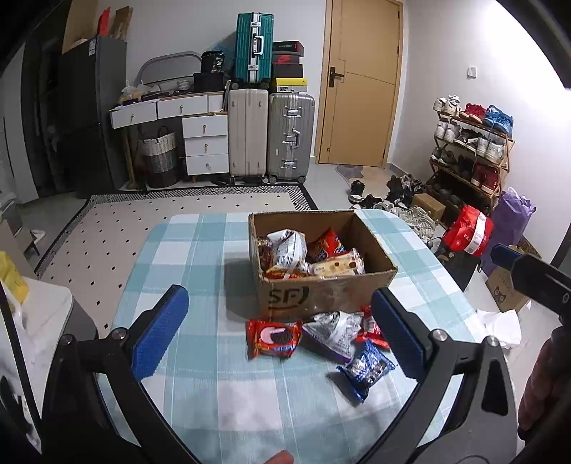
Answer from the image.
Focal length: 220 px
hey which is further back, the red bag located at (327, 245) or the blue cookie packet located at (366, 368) In this photo, of the red bag located at (327, 245) and the blue cookie packet located at (366, 368), the more distant one is the red bag.
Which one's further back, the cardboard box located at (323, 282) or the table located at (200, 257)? Ranking the cardboard box located at (323, 282) and the table located at (200, 257) by depth, the farther comes out as the table.
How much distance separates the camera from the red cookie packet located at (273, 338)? In this image, the depth of the red cookie packet located at (273, 338) is roughly 13 in.
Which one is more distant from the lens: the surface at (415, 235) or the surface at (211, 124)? Seen from the camera, of the surface at (415, 235) and the surface at (211, 124) the further one is the surface at (211, 124).
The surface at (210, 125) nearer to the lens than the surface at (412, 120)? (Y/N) Y
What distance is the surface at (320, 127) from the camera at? The estimated depth of the surface at (320, 127) from the camera is 92 in.
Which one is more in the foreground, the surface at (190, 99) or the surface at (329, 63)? Between the surface at (329, 63) and the surface at (190, 99), the nearer to the camera turns out to be the surface at (190, 99).
